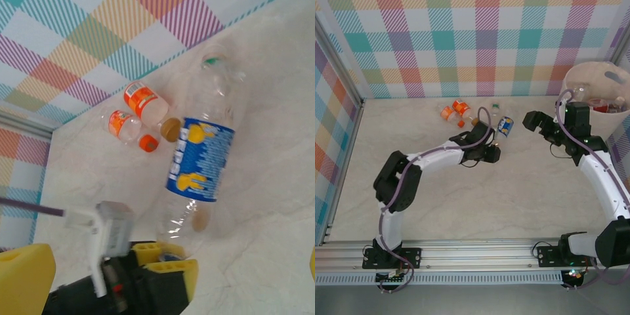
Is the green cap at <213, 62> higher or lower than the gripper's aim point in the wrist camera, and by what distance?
30 millimetres up

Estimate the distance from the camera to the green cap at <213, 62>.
about 392 millimetres

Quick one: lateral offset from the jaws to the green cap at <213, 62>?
52 millimetres right

